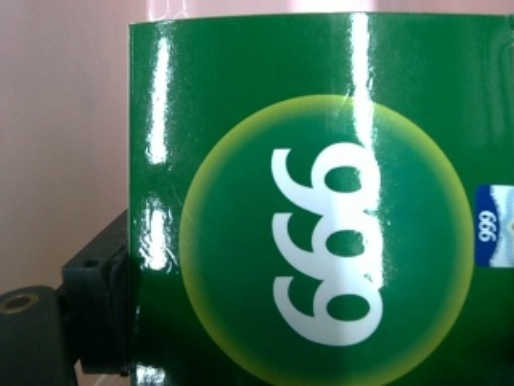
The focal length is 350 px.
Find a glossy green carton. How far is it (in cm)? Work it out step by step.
Position in the image: (325, 129)
Endpoints: (130, 198), (484, 198)
Apparent size = 484 - 130 = 354 px
True size ≈ 6.9 cm
Depth = focal length · true size / apparent size = 350 · 6.9 / 354 = 6.8 cm
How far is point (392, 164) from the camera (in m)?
0.066
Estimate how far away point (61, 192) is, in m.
0.192
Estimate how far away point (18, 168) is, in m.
0.190
